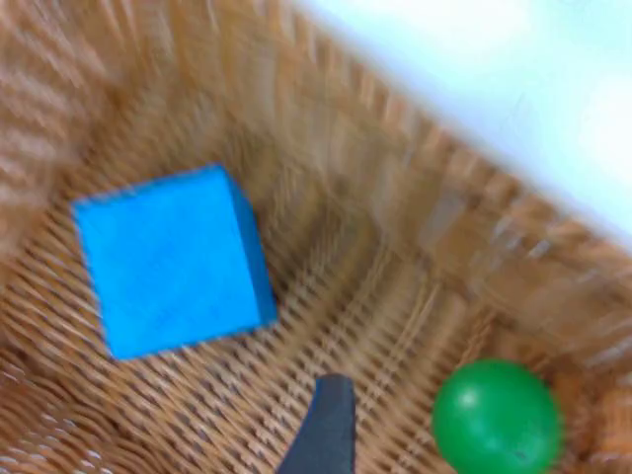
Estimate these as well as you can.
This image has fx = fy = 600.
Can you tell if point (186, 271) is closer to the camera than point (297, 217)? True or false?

True.

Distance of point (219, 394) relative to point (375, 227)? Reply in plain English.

Straight line: 0.089 m.

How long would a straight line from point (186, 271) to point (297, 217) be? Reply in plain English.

About 0.065 m.

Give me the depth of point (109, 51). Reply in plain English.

Around 0.228 m.

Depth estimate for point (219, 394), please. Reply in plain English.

Somewhere near 0.236 m.

